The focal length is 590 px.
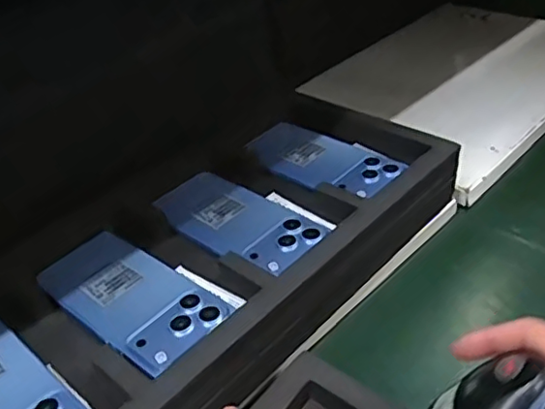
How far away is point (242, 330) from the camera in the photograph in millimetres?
382

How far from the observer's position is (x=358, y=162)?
541 millimetres

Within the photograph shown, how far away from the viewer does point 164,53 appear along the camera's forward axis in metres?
0.557

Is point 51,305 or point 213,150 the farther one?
point 213,150

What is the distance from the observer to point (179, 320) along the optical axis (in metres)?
0.403

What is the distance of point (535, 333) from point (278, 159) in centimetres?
30.5

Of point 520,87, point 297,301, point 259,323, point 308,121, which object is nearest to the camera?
point 259,323

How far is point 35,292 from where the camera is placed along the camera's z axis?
17.28 inches

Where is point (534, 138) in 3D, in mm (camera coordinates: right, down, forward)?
(279, -71, 626)

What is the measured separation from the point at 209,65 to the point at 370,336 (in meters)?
0.304

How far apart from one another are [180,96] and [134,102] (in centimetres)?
5.1

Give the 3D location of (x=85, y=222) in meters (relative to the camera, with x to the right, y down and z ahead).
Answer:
(-0.153, 0.015, 0.481)

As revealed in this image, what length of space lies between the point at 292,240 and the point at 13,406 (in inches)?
8.84

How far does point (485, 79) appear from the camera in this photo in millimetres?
734

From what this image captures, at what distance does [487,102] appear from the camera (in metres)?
0.697

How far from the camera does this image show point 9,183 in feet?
1.500

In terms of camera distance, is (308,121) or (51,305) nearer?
(51,305)

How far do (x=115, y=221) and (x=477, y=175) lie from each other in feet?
1.171

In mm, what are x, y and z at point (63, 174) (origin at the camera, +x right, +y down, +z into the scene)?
(-170, -24, 478)

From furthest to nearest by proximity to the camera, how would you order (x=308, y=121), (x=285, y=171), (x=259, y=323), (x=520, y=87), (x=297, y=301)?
1. (x=520, y=87)
2. (x=308, y=121)
3. (x=285, y=171)
4. (x=297, y=301)
5. (x=259, y=323)

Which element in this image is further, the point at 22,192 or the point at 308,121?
the point at 308,121

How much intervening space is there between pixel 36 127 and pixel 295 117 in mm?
256

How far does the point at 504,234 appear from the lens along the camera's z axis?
1.816ft
